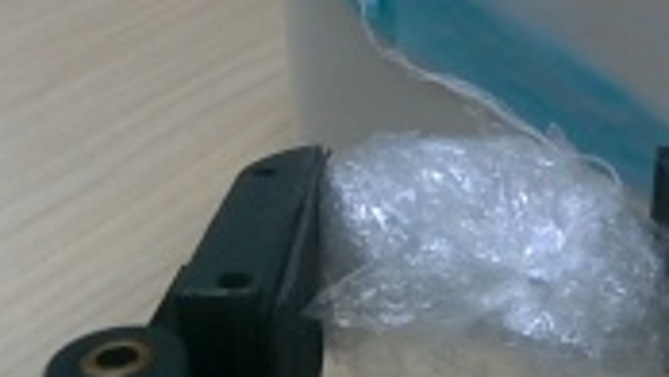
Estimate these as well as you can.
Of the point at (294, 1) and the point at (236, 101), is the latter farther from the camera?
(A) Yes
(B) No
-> A
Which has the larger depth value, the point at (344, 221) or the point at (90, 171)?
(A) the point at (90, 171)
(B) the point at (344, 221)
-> A
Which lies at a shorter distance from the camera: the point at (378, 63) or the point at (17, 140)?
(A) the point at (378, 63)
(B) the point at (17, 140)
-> A
